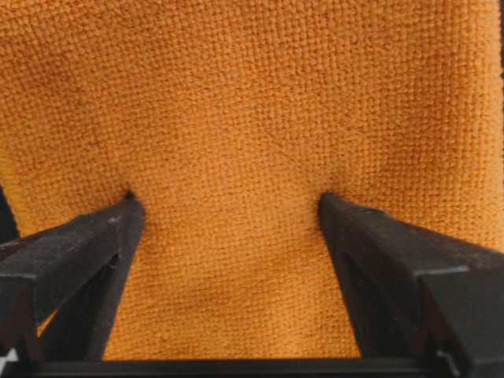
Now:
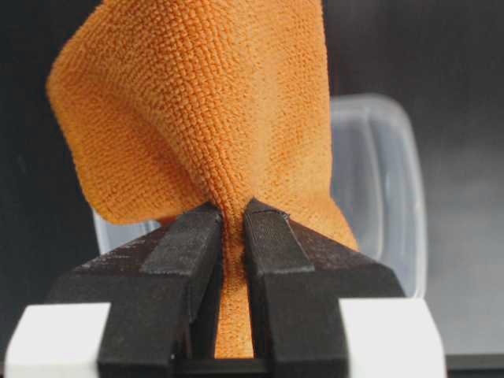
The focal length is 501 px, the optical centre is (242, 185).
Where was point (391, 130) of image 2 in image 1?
out of view
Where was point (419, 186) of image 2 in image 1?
out of view
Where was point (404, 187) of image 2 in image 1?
out of view
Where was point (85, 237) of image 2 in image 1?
out of view
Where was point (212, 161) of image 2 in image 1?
out of view
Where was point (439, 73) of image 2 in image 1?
out of view
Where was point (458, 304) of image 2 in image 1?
out of view
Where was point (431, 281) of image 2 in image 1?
out of view
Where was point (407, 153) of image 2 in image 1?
out of view
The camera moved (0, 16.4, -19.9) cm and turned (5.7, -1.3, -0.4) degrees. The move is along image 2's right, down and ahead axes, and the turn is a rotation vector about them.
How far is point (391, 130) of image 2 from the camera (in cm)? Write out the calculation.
Same point in image 1: out of view, so can't triangulate
Depth by eye: about 36.3 cm
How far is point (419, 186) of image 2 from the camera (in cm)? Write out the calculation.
Same point in image 1: out of view, so can't triangulate
Depth by eye: about 36.8 cm
